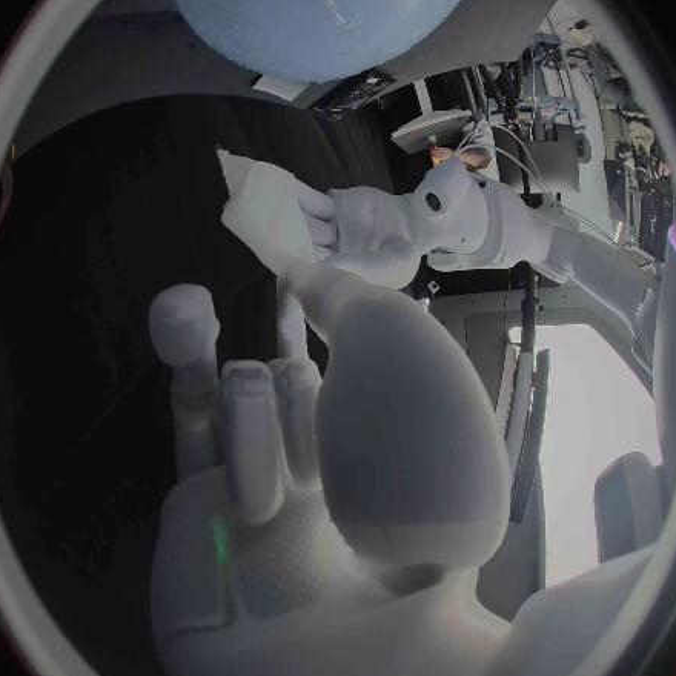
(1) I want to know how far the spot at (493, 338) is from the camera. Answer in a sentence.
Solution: The camera sees the spot at (493, 338) at a depth of 72.1 in.
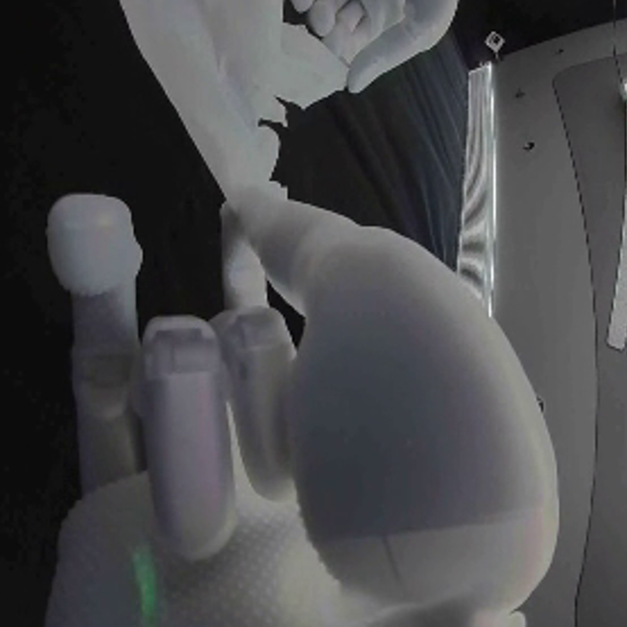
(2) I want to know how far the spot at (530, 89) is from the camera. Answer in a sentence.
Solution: The camera sees the spot at (530, 89) at a depth of 67.0 in.
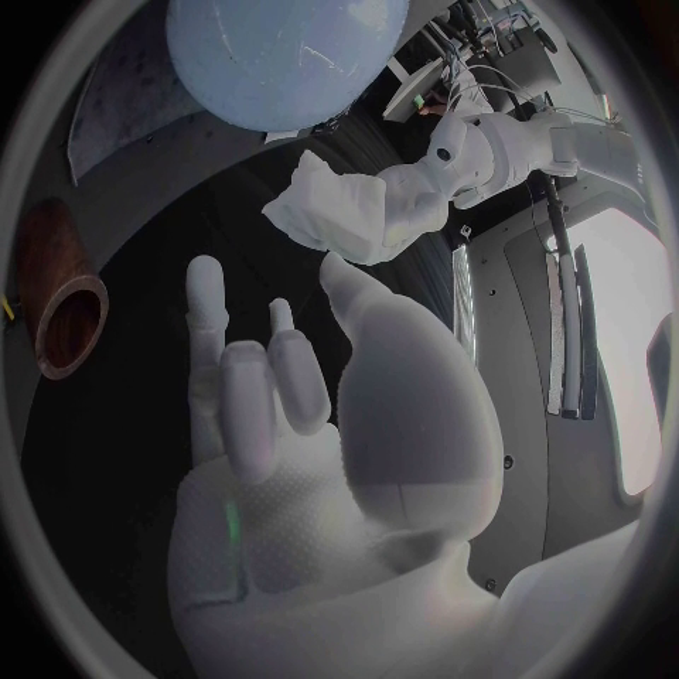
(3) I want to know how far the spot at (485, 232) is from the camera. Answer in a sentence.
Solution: The camera sees the spot at (485, 232) at a depth of 80.4 in.
